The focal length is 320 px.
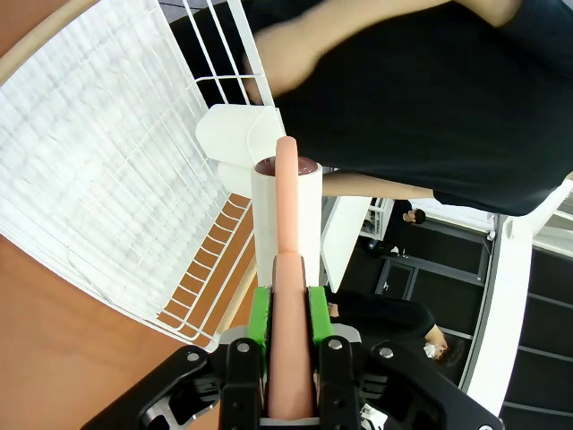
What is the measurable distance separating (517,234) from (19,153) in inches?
211.21

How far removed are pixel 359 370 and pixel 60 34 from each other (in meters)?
0.382

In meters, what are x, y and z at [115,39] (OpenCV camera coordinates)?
(-0.200, -0.212, 0.303)

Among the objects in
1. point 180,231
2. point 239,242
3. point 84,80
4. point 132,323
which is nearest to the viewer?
point 84,80

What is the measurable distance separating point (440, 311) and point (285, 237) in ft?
16.376

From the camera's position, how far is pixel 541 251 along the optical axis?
4016 millimetres

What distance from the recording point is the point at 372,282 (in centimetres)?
510.8

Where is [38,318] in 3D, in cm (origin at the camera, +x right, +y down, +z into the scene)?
(-29.4, 11.7, 29.4)

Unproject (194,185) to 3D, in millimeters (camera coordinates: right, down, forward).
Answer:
(-150, -57, 521)

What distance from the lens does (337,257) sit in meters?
1.447

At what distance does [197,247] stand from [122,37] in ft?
1.217

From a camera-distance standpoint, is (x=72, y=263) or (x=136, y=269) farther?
(x=136, y=269)

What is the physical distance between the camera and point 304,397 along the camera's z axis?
97 millimetres

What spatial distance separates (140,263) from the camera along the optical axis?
445 mm

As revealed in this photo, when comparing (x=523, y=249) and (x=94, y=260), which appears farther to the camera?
(x=523, y=249)

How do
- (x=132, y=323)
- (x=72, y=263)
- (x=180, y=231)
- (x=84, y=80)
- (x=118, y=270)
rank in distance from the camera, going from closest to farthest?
(x=84, y=80) < (x=72, y=263) < (x=118, y=270) < (x=132, y=323) < (x=180, y=231)

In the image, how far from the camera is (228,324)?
0.462 meters

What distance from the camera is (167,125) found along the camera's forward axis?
0.430 metres

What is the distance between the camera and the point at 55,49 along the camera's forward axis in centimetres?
24.0

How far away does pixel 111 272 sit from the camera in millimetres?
398

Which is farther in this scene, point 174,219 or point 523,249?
point 523,249

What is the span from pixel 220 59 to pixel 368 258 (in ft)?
16.788

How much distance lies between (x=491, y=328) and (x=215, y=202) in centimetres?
470.2
